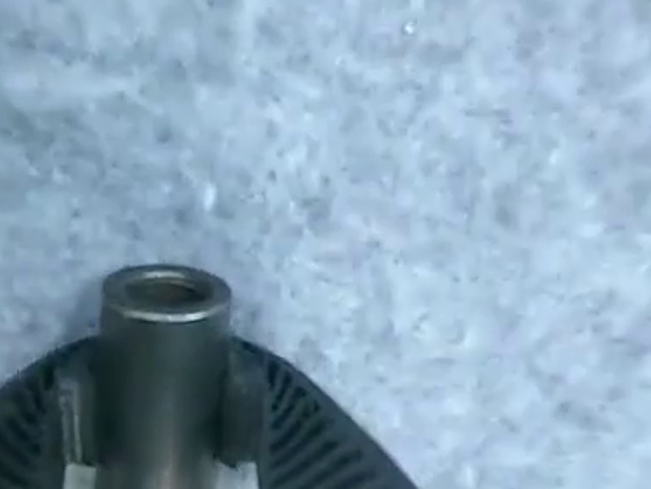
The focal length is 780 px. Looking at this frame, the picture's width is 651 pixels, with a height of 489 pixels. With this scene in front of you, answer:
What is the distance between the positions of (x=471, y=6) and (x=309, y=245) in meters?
0.043

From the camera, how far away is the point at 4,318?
0.122 metres

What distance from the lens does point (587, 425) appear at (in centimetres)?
13.7

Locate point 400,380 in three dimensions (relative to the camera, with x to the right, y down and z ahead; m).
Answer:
(0.012, 0.022, 0.132)

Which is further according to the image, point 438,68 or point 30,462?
point 438,68

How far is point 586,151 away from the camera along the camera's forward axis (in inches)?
4.86

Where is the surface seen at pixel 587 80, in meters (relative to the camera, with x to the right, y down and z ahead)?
(0.039, -0.024, 0.120)

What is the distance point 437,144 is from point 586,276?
0.107ft

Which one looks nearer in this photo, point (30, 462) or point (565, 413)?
point (30, 462)

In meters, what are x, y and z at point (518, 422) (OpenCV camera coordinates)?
(0.032, 0.030, 0.136)

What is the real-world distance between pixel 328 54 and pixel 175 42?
2.3 cm

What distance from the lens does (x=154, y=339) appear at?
0.346ft

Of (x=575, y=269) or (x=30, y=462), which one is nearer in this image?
(x=30, y=462)

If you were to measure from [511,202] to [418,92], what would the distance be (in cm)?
2.3

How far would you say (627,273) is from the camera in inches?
5.11

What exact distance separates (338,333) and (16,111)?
61mm

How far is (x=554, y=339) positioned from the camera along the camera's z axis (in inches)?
5.20

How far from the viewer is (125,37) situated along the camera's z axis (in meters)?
0.112

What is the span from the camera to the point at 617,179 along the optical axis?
0.125 metres

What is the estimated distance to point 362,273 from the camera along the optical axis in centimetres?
12.6

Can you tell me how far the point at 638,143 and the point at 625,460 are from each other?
0.179 feet
